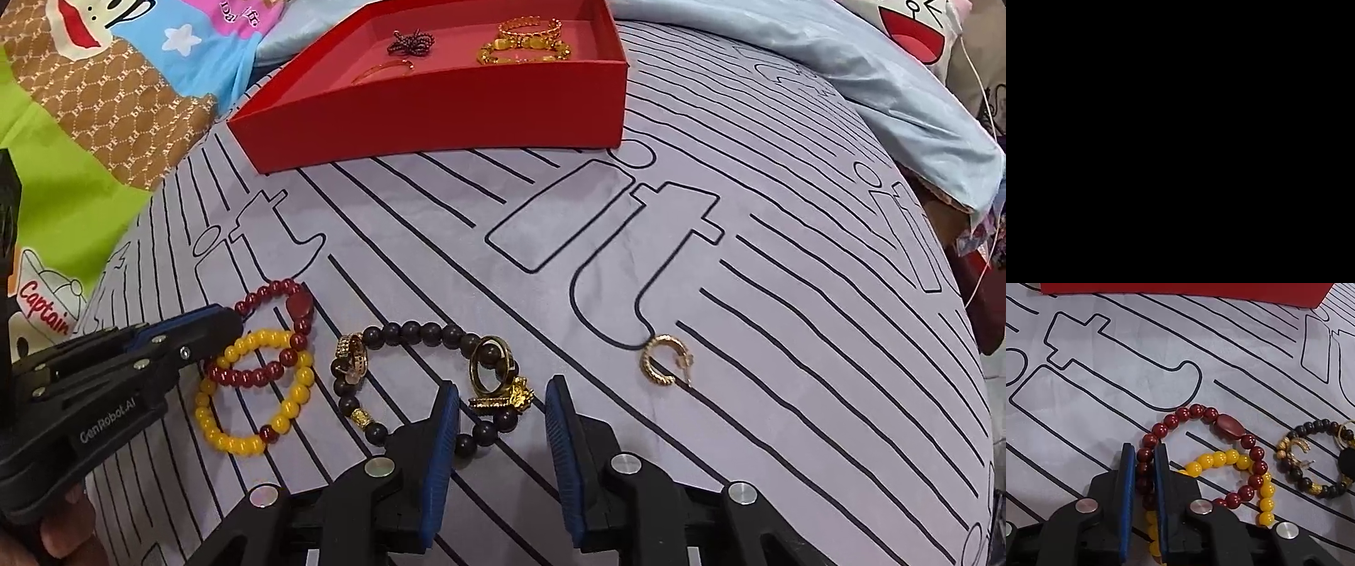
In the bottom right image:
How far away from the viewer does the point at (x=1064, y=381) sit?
Approximately 13.5 centimetres.

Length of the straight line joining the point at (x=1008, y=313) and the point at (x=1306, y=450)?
Approximately 20.4 centimetres.

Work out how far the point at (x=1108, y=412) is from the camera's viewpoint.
Approximately 13.6 centimetres.

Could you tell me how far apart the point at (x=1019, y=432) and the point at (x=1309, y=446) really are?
Approximately 16.3 centimetres.

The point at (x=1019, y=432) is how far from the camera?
Approximately 11.7 centimetres.

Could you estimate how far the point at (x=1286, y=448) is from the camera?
Approximately 15.4 centimetres.

